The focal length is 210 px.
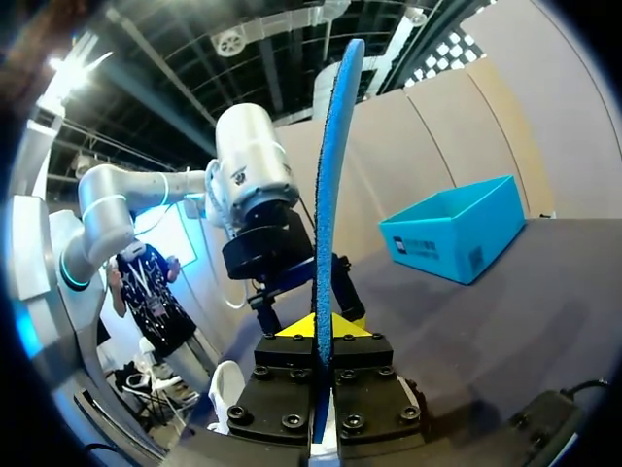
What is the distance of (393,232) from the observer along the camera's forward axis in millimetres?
578

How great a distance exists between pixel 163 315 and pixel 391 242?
1.263 m

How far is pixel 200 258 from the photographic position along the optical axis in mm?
1665

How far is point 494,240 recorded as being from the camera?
12.99 inches

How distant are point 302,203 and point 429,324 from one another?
1.408m

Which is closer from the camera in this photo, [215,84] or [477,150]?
[477,150]

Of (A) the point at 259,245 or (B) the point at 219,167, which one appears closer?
(A) the point at 259,245

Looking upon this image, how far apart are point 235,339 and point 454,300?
0.673 m

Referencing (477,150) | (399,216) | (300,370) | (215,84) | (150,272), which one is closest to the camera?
(300,370)

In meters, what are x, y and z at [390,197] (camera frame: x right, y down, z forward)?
(0.599, -0.379, 1.789)

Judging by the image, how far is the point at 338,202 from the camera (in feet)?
5.633

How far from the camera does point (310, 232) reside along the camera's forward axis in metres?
1.628

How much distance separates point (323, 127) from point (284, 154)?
1700 mm

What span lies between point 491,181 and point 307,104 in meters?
5.669

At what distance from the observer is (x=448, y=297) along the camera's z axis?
0.334 metres

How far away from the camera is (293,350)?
7.4cm

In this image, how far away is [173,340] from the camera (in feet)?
2.779

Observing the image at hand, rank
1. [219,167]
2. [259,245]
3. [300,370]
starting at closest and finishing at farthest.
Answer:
[300,370] < [259,245] < [219,167]

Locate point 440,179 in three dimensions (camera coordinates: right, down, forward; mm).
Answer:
(1094, -565, 1655)

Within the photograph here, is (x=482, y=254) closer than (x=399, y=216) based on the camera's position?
Yes

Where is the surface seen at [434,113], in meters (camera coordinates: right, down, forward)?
(1.061, -1.214, 1.490)

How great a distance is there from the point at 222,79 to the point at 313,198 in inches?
154.85

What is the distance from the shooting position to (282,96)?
4.403 metres
